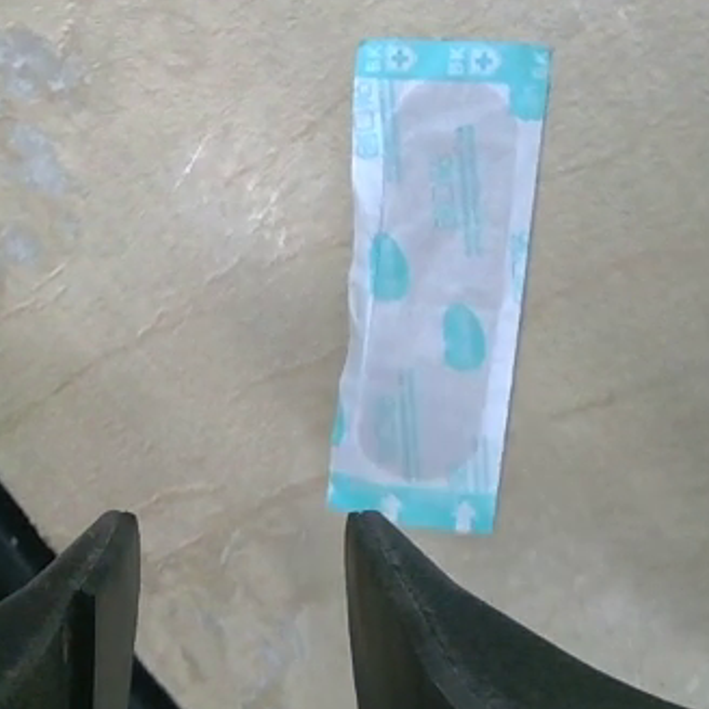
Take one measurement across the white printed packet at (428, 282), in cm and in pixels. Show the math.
Real span ≈ 3.2 cm
Edge pixels: (350, 275), (522, 291)
Apparent span = √((522 − 350)² + (291 − 275)²) = 173 px
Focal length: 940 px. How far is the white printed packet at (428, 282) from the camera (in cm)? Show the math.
Depth = focal length × real span ÷ apparent span = 940 × 3.2 ÷ 173 = 17.4 cm
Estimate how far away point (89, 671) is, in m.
0.101
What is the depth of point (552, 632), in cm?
18.2
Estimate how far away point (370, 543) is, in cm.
12.6
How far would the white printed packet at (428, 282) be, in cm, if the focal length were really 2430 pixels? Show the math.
Depth = focal length × real span ÷ apparent span = 2430 × 3.2 ÷ 173 = 44.9 cm
